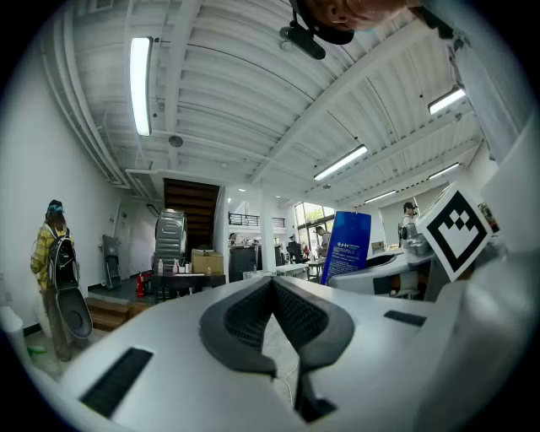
Depth-wise, the surface at (284,174) or the bottle at pixel (346,244): which comes first?
Answer:
The bottle at pixel (346,244).
Estimate the distance between the camera and the surface at (354,229). Report lengths in cm.
Answer:
About 16 cm.
Checking: how far is the surface at (159,189) from my camera right now, in cm?
Answer:
About 256 cm.
